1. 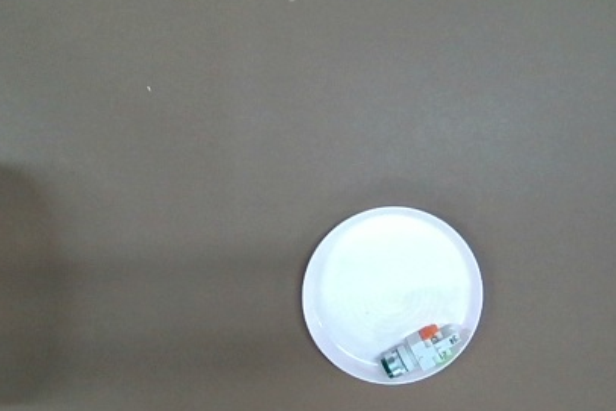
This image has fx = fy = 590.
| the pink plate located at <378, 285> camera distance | 24 inches |
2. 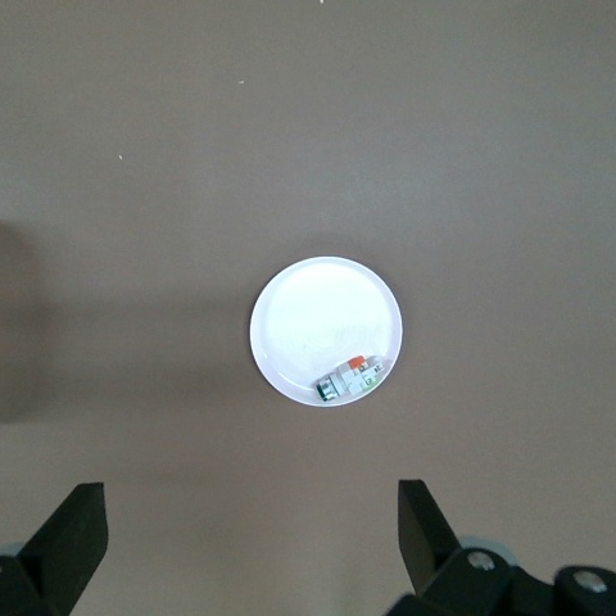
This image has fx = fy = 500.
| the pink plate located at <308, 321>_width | 7 inches |
